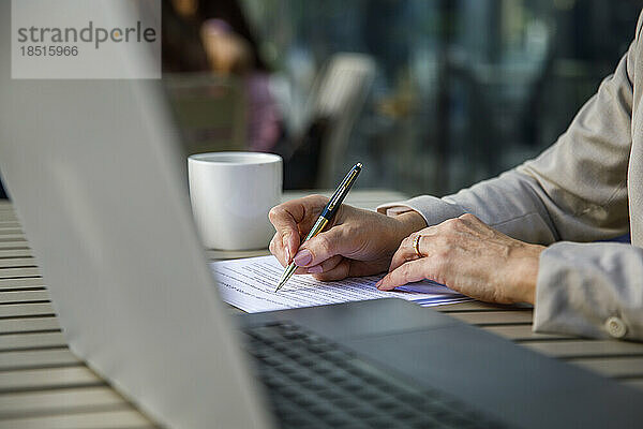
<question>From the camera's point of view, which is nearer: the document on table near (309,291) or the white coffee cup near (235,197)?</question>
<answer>The document on table.</answer>
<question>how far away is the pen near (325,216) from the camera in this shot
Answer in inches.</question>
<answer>47.6 inches.</answer>
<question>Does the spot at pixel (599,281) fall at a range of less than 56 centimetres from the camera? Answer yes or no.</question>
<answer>No.</answer>
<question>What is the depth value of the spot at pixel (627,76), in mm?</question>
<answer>1348 millimetres.</answer>
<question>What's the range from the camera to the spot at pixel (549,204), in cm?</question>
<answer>135.8 centimetres.</answer>
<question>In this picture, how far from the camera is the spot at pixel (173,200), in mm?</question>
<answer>720 millimetres.</answer>
